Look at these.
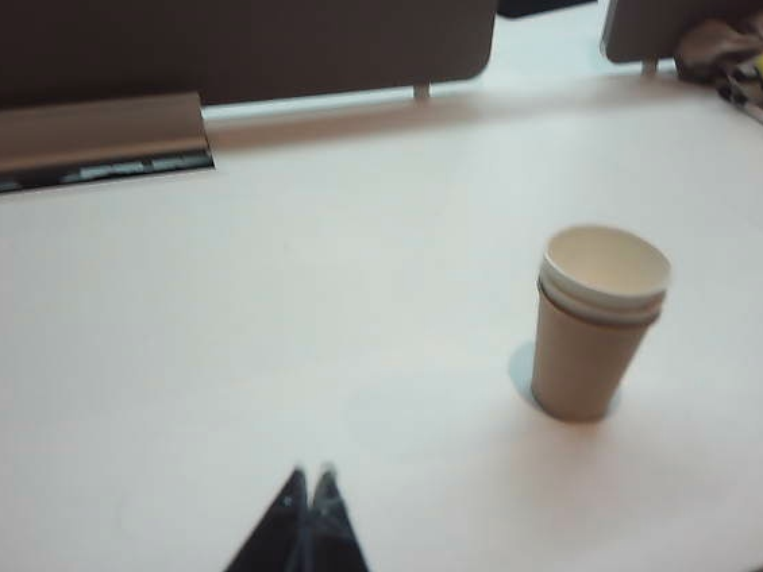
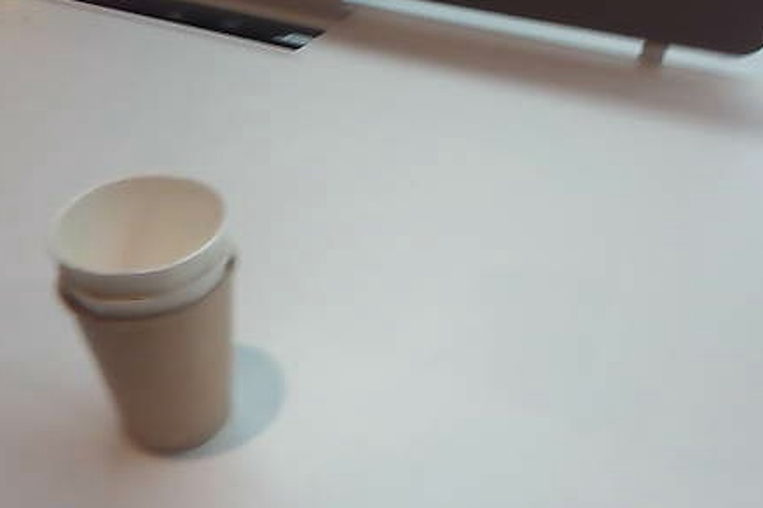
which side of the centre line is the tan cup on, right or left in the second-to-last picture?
right
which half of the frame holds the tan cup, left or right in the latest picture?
left
